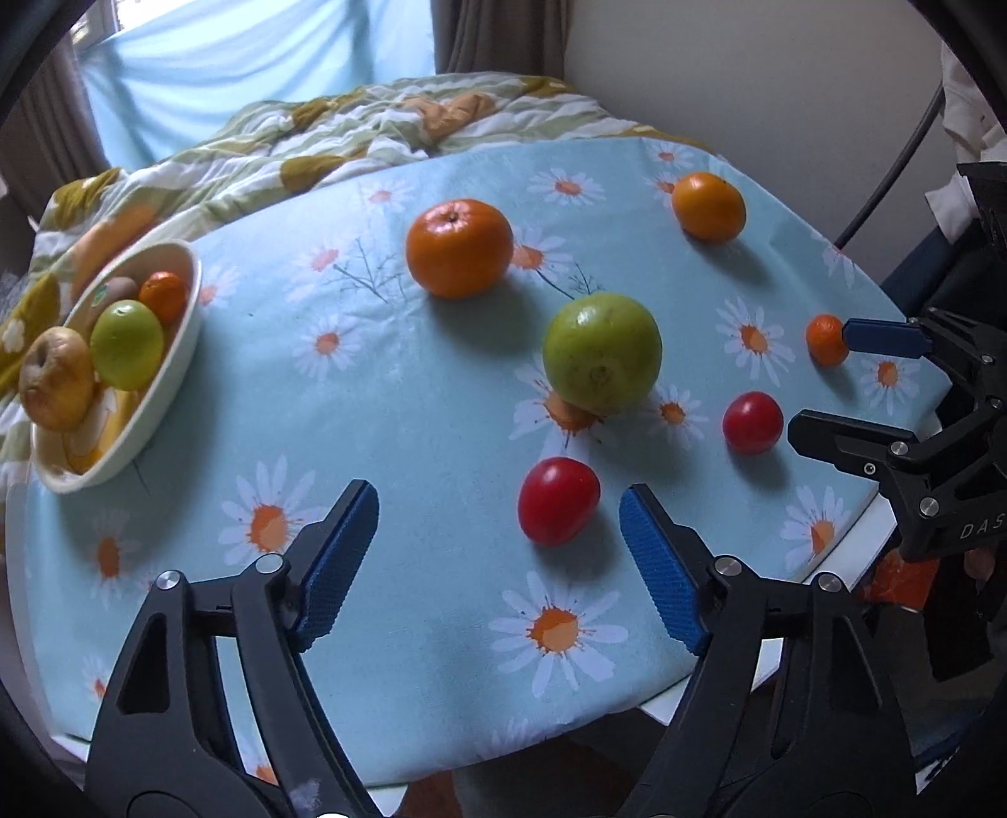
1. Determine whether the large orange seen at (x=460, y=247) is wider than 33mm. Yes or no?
Yes
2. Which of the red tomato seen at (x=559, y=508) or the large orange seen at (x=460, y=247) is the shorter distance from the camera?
The red tomato
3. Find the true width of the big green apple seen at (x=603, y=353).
51mm
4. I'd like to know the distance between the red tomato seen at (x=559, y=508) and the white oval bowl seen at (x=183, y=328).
206mm
